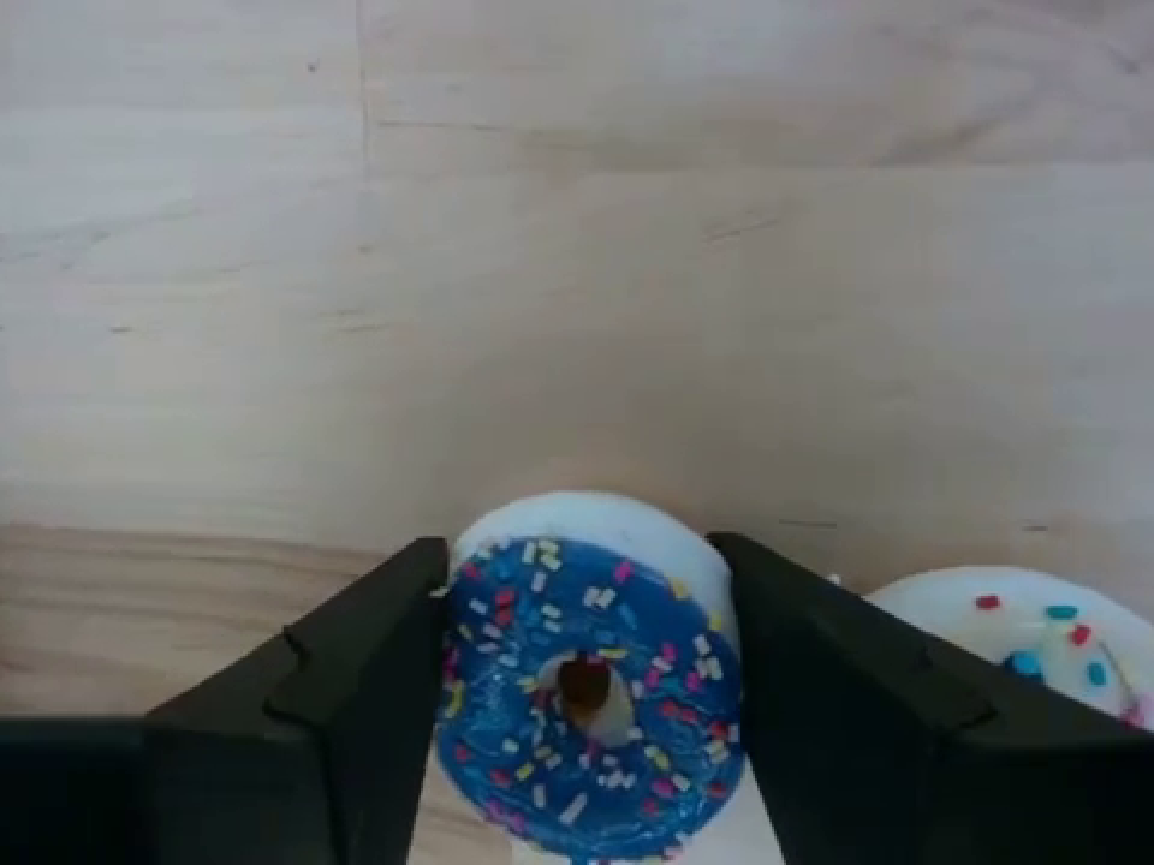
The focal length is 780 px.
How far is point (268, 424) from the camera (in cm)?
11.2
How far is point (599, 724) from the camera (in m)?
0.10
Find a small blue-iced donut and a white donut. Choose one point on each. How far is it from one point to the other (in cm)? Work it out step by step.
Small blue-iced donut: at (587, 580), depth ≈ 8.7 cm
White donut: at (1020, 616), depth ≈ 8.3 cm
Difference across the image ≈ 4.6 cm
Depth difference = 8.7 − 8.3 = 0.4 cm
Straight-line distance = √(difference across the image² + depth difference²) = √(4.6² + 0.4²) = 4.6 cm
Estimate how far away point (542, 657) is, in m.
0.09
